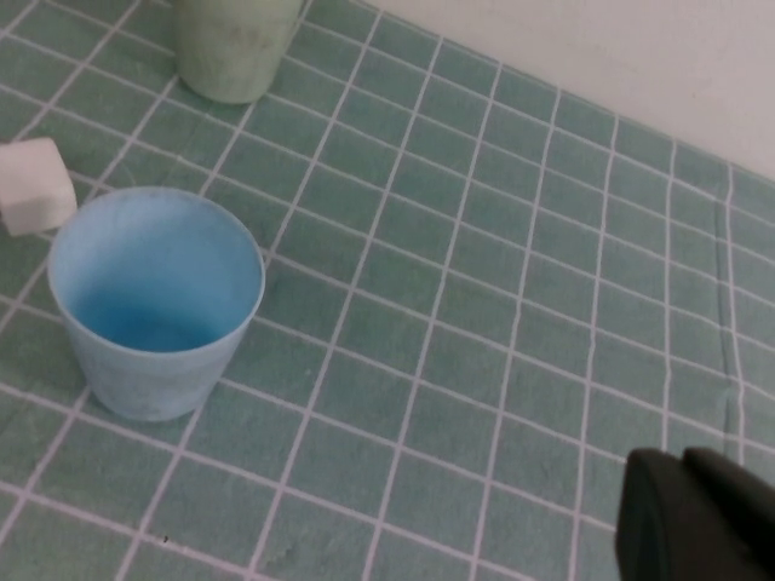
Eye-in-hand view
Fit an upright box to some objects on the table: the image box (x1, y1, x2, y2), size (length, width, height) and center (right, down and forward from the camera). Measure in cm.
- light blue cup: [48, 188, 265, 421]; [7.7, 7.6, 8.8]; [-10.1, 1.5, 31.4] cm

